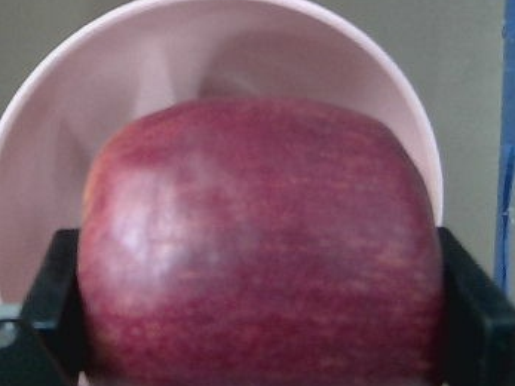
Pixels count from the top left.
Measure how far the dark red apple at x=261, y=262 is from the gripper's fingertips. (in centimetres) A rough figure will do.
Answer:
about 5 centimetres
